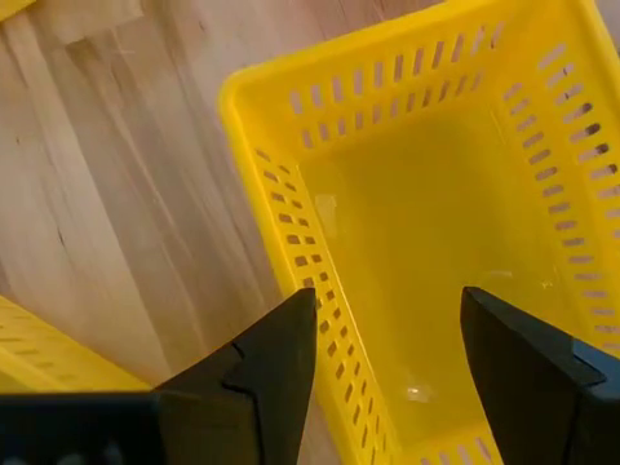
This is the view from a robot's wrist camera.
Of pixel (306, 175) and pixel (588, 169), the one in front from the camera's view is pixel (588, 169).
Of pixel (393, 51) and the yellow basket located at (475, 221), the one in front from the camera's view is pixel (393, 51).
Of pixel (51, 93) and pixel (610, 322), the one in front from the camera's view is pixel (610, 322).
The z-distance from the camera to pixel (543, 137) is 15.3 centimeters.
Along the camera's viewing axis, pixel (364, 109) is 15.2 centimeters out.
